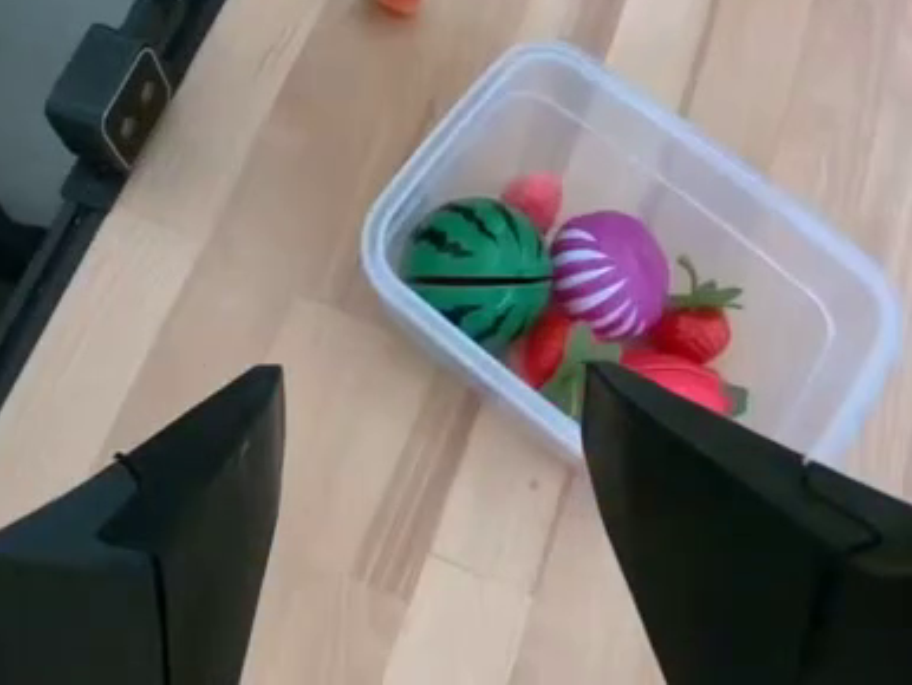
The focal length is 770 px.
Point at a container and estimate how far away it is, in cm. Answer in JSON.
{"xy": [757, 261], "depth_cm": 29.4}
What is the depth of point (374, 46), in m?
0.367
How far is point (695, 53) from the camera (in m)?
0.381
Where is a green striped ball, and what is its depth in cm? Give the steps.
Position in the image: (471, 261)
Endpoints: (431, 214), (535, 317)
Apparent size = √((535 − 431)² + (317 − 214)²) = 146 px
Real size ≈ 5.5 cm
Depth = focal length × real size / apparent size = 770 × 5.5 / 146 = 29.0 cm
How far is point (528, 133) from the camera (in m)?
0.316
